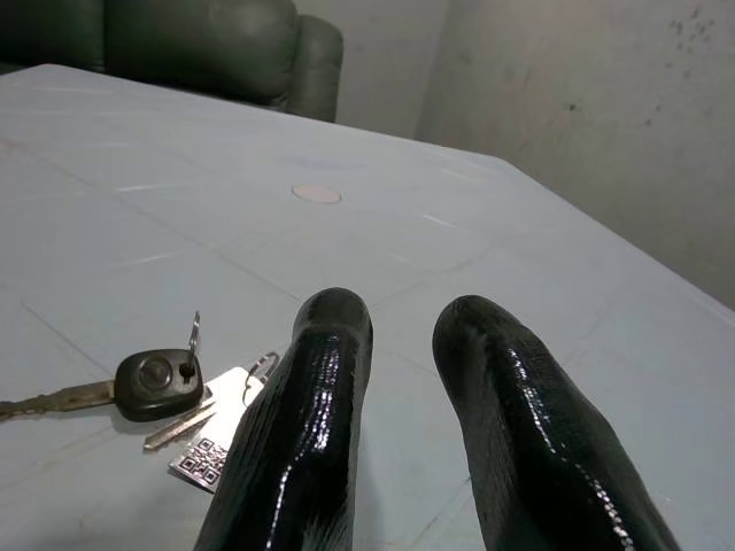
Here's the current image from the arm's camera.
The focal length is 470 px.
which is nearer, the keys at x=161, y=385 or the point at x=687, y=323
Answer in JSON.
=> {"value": "keys at x=161, y=385"}
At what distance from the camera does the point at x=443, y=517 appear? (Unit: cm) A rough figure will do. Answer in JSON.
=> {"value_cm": 16}
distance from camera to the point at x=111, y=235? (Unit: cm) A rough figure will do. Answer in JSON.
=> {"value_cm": 28}
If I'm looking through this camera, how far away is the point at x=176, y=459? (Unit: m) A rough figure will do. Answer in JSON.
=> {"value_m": 0.16}
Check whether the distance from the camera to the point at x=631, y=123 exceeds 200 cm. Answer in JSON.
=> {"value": false}
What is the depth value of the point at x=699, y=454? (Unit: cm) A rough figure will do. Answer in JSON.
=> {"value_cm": 23}
